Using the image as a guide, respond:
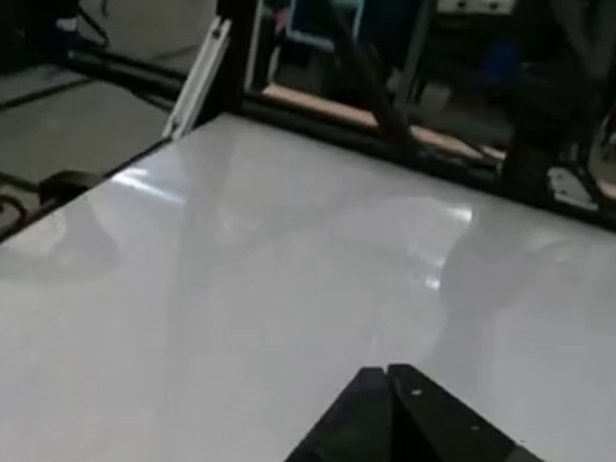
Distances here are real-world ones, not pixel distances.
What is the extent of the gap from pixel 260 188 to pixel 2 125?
2505 mm

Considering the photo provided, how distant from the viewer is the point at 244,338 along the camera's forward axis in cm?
38.8

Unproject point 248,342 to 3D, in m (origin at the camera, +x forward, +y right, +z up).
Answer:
(0.385, -0.036, -0.069)

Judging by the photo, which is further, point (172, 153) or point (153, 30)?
point (153, 30)

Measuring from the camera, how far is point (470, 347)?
430 mm

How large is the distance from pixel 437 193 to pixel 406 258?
0.17m

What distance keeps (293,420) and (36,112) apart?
294.2cm

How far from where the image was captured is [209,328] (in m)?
0.39

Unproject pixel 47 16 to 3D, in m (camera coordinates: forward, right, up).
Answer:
(0.783, -0.312, 0.255)

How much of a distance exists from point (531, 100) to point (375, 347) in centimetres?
38.3

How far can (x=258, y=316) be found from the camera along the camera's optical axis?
0.41 metres

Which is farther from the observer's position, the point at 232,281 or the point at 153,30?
the point at 153,30

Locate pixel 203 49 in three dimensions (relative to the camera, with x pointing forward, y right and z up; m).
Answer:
(0.699, -0.112, 0.193)

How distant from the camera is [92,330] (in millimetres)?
364

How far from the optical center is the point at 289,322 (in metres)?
0.41

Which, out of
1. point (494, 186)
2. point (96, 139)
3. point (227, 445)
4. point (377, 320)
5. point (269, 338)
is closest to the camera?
point (227, 445)

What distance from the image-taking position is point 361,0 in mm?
2624

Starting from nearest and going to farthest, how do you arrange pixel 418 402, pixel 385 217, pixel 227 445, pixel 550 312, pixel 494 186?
pixel 418 402 < pixel 227 445 < pixel 550 312 < pixel 385 217 < pixel 494 186

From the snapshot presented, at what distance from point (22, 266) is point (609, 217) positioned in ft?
1.90

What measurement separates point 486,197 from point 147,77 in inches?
16.73

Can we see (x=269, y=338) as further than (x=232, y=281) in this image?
No

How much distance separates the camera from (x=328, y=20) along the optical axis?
2.255 feet

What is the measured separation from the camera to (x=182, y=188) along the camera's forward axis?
55.1cm
